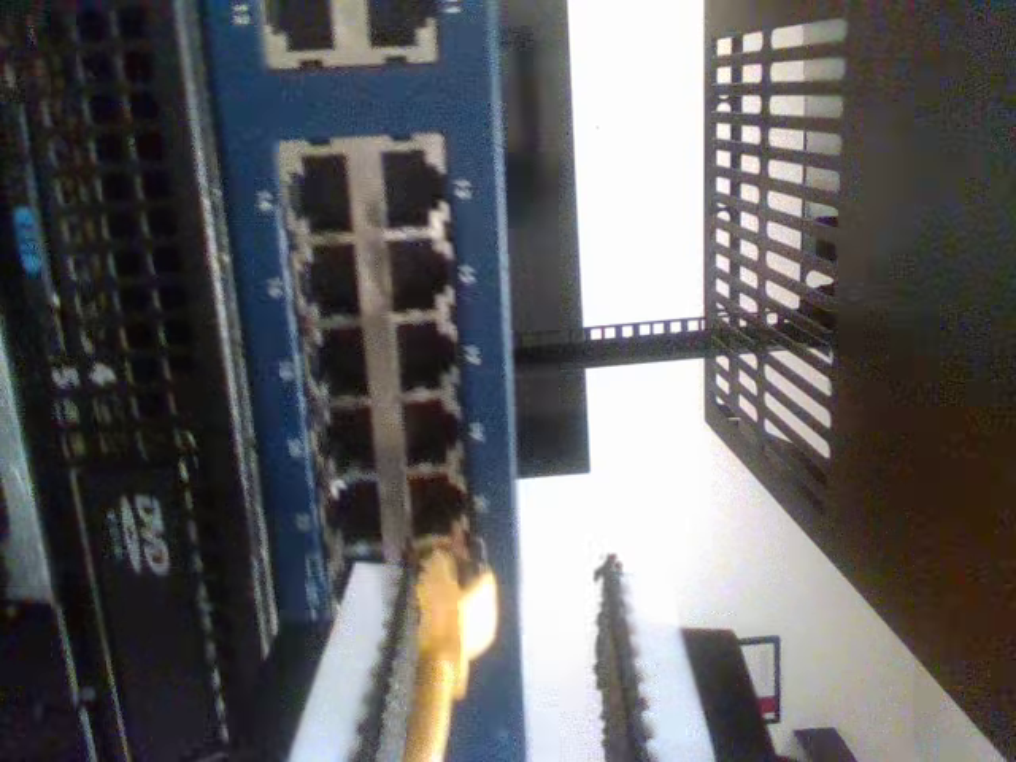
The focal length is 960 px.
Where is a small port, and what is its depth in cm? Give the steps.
Location: (424, 348)
Edge pixels: (425, 324), (429, 388)
Size in the image = sqrt((429 - 425)**2 + (388 - 324)**2) = 64 px
True size ~ 1.1 cm
Depth = focal length * true size / size in the image = 960 * 1.1 / 64 = 16.5 cm
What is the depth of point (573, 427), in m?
2.893
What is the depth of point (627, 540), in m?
2.954
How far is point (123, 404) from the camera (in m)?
0.150
